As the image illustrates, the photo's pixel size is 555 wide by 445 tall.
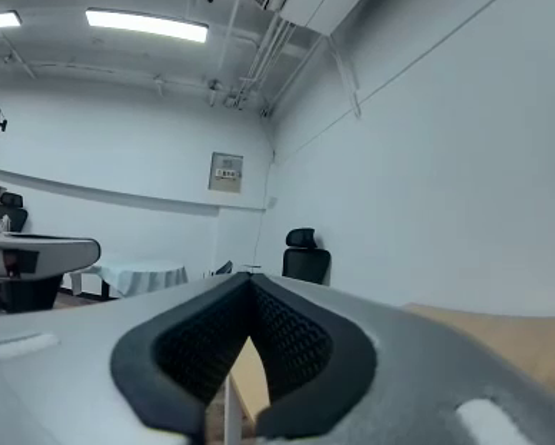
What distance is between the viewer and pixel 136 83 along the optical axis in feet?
6.96

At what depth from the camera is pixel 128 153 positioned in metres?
2.23

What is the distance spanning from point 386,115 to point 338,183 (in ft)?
2.15

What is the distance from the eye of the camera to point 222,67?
217.8 cm

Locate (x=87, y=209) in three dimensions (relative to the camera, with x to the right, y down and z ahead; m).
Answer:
(-2.310, -0.033, 2.105)

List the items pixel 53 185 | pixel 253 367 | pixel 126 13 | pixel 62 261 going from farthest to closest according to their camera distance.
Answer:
pixel 53 185
pixel 126 13
pixel 253 367
pixel 62 261

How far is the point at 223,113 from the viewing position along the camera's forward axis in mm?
2702

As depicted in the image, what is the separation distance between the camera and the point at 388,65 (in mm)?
1140

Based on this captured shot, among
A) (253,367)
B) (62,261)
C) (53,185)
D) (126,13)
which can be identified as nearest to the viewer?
(62,261)

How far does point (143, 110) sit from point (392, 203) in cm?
297.2

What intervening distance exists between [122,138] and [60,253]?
290.5cm

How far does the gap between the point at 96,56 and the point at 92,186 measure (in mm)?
1723

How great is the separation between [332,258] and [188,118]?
8.059 ft

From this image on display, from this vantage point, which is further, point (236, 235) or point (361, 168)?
point (236, 235)

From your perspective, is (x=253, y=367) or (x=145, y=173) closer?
(x=253, y=367)

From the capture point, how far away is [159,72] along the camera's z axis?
6.532ft

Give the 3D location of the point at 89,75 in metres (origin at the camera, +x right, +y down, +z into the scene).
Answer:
(-2.516, -1.828, 1.781)

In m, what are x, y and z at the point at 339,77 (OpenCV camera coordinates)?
(0.588, -1.235, 1.602)

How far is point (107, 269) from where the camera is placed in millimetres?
1307

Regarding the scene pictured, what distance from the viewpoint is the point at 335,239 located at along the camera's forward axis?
174.8 centimetres

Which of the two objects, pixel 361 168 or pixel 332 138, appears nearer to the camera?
pixel 361 168

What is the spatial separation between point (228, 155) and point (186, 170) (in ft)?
1.97

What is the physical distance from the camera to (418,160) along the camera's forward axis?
106.1cm
